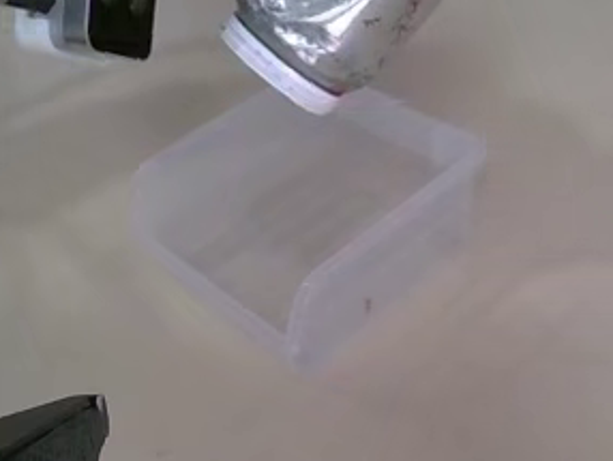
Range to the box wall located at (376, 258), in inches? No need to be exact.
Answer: approximately 12in
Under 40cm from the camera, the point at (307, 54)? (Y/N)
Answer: Y
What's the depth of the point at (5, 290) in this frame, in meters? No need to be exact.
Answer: approximately 0.36m
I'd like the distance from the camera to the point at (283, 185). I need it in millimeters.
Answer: approximately 381mm
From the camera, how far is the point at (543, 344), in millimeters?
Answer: approximately 293mm
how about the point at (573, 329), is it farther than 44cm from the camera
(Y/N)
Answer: N
